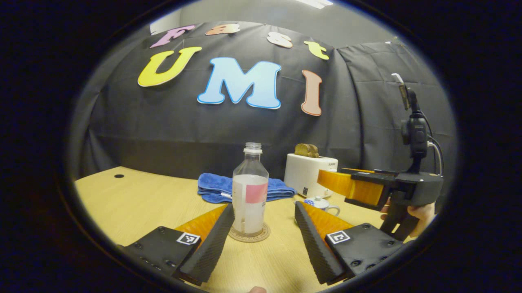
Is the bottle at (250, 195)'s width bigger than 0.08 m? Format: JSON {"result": false}
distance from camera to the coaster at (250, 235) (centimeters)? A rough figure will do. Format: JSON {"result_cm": 21}
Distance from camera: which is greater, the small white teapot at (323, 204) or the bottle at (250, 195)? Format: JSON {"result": "small white teapot"}
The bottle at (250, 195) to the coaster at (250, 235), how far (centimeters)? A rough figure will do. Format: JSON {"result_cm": 11}
